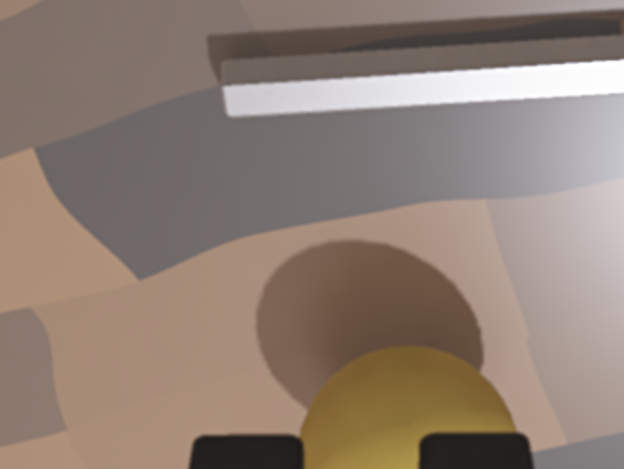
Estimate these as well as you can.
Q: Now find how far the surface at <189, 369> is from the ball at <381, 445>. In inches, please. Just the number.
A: 2.0
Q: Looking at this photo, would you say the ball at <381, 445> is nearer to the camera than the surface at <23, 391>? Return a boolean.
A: true
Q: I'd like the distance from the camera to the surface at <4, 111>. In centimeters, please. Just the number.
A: 20.7
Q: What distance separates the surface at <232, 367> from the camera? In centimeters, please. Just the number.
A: 23.4
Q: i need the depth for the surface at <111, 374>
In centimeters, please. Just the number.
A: 23.6
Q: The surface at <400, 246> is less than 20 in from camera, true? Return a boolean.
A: true
